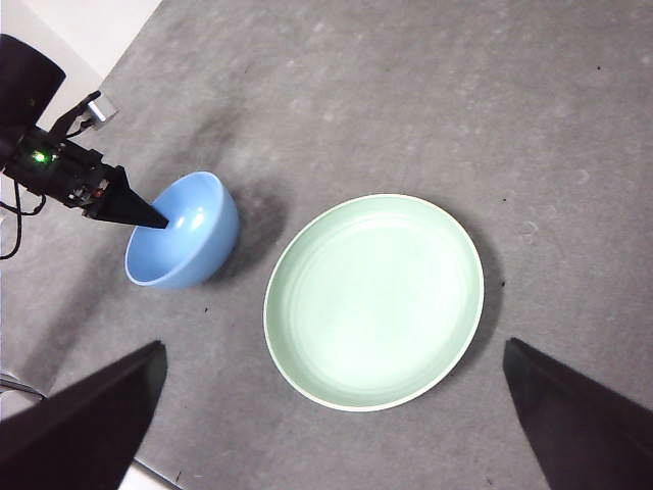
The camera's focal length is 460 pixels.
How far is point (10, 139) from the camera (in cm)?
38.5
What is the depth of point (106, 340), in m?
0.52
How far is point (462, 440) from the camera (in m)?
0.34
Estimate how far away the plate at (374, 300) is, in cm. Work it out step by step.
Actual size ≈ 19.2 cm
Opposite edges: (264, 303), (483, 303)
Size in pixels = 483 − 264 = 219 px
Distance = focal length × actual size ÷ size in pixels = 460 × 19.2 ÷ 219 = 40.3 cm
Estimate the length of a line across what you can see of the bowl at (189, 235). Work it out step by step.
Actual size ≈ 12.2 cm
Opposite edges: (151, 286), (222, 182)
Size in pixels = √((222 − 151)² + (286 − 182)²) = 126 px
